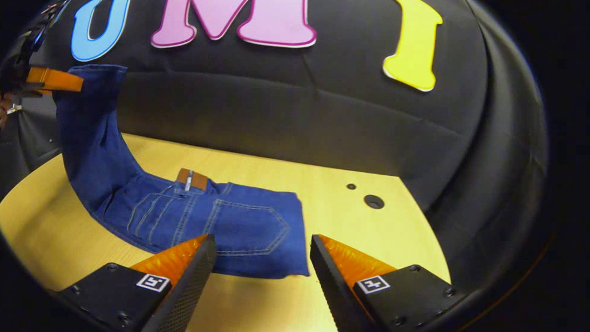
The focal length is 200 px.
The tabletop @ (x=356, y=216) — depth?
37.3 centimeters
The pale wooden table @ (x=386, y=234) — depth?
32.9 centimeters
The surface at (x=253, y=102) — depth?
39.7 centimeters
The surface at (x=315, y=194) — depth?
42.6 centimeters
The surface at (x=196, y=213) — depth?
26.9 centimeters
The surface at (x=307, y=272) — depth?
23.1 centimeters
